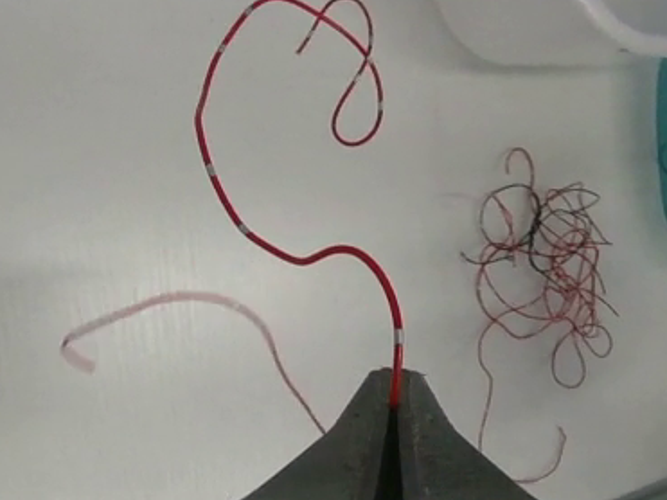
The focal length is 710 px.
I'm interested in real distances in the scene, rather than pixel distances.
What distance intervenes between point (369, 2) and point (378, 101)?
2.57 inches

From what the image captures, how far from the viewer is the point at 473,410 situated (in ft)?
1.692

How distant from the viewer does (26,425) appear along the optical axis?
1.273ft

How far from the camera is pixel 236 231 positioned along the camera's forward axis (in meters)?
0.443

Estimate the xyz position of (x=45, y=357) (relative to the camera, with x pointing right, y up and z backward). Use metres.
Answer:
(-0.159, -0.059, -0.393)

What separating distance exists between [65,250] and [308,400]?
0.570 ft

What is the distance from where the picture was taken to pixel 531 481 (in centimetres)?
54.1

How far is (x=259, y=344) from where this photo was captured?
44.7 centimetres

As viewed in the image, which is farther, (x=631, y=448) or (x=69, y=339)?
(x=631, y=448)

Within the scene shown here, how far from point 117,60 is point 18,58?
0.050 metres

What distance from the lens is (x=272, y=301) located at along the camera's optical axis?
451mm

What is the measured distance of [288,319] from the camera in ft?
1.496

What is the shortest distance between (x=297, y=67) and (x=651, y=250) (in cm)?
35.3

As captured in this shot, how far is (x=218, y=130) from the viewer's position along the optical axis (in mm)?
438

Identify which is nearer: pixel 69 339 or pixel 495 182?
pixel 69 339

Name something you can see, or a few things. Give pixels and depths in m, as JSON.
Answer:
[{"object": "knot", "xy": [542, 263], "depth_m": 0.543}]

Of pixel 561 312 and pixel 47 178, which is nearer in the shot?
pixel 47 178

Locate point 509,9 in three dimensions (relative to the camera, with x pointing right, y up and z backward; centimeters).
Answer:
(10.9, 15.1, -44.5)
